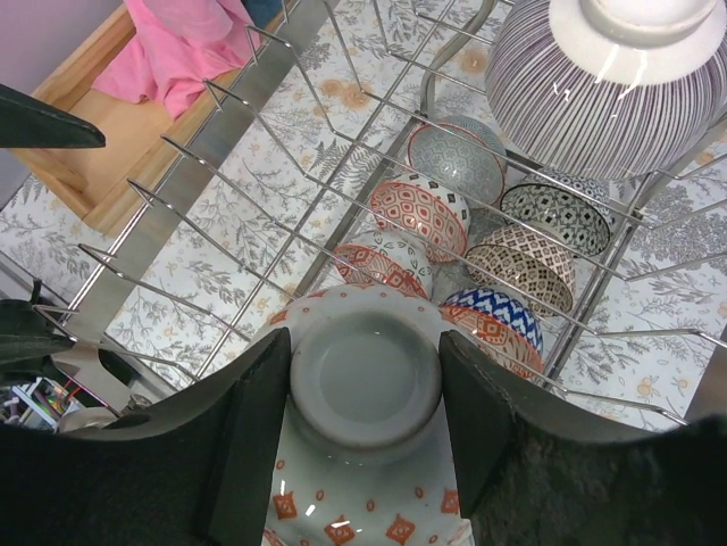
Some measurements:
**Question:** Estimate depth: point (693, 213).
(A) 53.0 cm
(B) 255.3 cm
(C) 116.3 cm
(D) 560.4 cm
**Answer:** (A) 53.0 cm

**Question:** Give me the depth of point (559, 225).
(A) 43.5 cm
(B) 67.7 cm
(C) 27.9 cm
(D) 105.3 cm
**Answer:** (A) 43.5 cm

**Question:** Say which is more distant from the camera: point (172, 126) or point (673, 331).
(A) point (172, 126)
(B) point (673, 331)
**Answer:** (A) point (172, 126)

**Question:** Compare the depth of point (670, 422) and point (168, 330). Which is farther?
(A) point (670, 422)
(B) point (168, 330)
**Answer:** (B) point (168, 330)

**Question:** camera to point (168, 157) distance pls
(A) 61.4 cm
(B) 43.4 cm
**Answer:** (A) 61.4 cm

